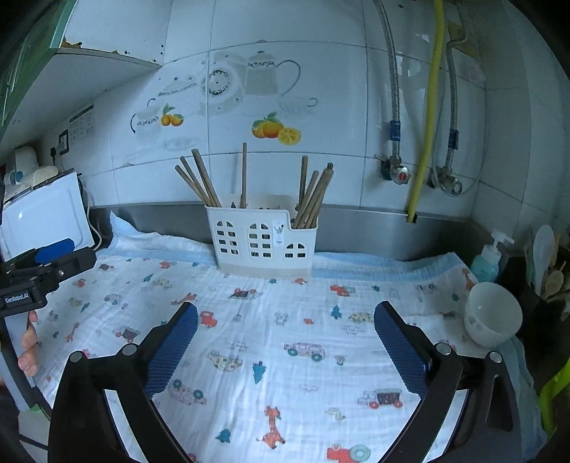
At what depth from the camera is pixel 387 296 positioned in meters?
0.360

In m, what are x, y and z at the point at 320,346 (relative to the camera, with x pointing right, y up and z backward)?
(0.051, -0.143, -0.277)

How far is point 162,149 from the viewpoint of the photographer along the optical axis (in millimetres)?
433

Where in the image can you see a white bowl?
[493, 313]

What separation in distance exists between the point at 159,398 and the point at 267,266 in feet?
0.958

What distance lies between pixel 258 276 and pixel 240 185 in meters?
0.200

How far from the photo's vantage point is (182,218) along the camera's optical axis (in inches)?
19.25

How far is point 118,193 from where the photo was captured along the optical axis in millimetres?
498

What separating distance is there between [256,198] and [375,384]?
0.362 meters

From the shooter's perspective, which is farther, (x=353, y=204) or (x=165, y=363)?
(x=353, y=204)

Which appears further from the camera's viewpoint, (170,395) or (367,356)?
(367,356)

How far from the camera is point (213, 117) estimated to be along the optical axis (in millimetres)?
394

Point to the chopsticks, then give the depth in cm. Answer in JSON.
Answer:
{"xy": [310, 196], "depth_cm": 29.4}

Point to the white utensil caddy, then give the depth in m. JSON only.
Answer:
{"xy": [262, 246], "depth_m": 0.383}

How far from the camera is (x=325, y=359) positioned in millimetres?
257

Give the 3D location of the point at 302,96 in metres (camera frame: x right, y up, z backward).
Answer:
(0.037, 0.285, -0.361)

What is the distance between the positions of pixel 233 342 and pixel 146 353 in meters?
0.240

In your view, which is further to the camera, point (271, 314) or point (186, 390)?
point (271, 314)

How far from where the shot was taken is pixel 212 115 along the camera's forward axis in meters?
0.392

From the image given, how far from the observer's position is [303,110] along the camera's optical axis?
0.375 m
